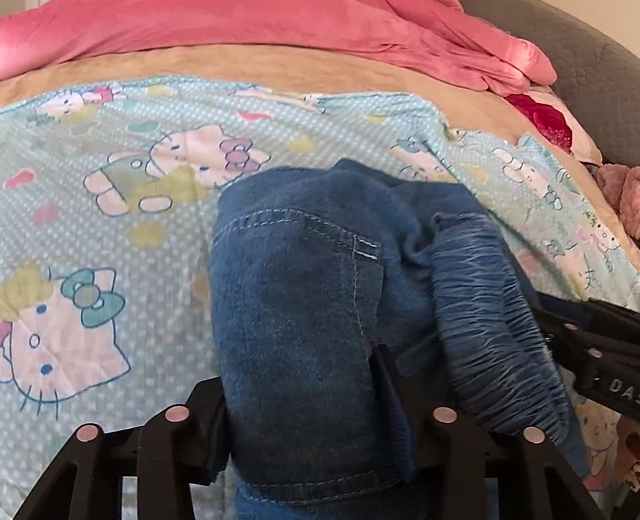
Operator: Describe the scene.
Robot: A folded blue denim garment with a gathered elastic section lies on a light blue sheet printed with cartoon cats. Black gripper parts reach in from the bottom and right. Behind are a tan bed surface, a bright pink blanket and a grey quilted headboard or cushion.
Operator: Who's closer to the camera, the pink duvet at x=233, y=17 or the gathered elastic waistband at x=487, y=322?
Robot: gathered elastic waistband
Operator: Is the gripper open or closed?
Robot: The gripper is open, with its jaws apart around folded fabric.
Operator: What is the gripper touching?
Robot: A folded blue denim garment
